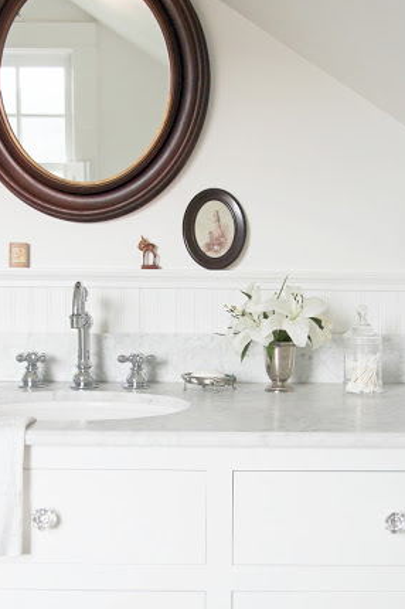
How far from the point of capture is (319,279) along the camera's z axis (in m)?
1.92

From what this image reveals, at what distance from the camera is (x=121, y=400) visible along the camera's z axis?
5.78 ft

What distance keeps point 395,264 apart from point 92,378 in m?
0.81

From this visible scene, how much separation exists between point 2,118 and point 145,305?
583 millimetres

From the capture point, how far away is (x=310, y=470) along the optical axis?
1.30m

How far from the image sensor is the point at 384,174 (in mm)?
1918

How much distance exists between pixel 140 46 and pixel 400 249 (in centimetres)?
83

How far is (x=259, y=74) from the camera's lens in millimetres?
1916

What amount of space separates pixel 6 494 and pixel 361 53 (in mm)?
1190

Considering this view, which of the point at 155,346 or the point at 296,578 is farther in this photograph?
the point at 155,346

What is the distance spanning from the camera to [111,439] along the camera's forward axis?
1.30m

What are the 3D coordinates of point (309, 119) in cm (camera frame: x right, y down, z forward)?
(27, -47, 192)

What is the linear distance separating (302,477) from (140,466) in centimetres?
28

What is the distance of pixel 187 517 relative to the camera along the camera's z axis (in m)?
1.30

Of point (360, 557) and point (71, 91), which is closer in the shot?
point (360, 557)

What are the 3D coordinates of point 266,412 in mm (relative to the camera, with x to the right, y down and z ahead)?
(127, 214, 1495)

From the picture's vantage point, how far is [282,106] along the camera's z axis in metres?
1.92

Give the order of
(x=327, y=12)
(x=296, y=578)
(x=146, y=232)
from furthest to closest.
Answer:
(x=146, y=232) > (x=327, y=12) > (x=296, y=578)

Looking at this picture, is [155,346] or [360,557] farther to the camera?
[155,346]

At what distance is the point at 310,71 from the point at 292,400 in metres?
0.84

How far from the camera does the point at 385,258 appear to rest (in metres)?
1.93

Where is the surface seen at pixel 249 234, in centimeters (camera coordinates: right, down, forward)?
(12, -18, 192)

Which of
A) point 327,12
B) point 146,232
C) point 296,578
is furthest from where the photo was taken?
point 146,232
